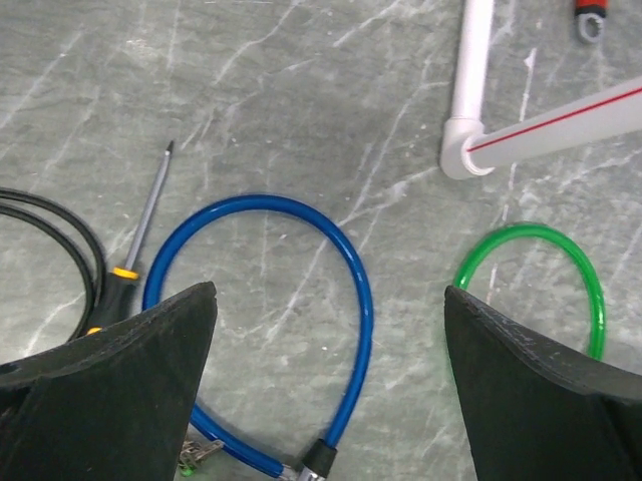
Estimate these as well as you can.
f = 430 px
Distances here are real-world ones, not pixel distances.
point <86, 107> → point <236, 212> length: 12.6 centimeters
point <324, 58>–point <308, 153> distance: 8.0 centimeters
point <236, 212> depth estimate: 34.1 centimeters
point <373, 56> or point <447, 304> farther away: point <373, 56>
point <308, 153> distance from viewpoint: 35.4 centimeters
range point <447, 304> to point <373, 56>: 29.0 centimeters
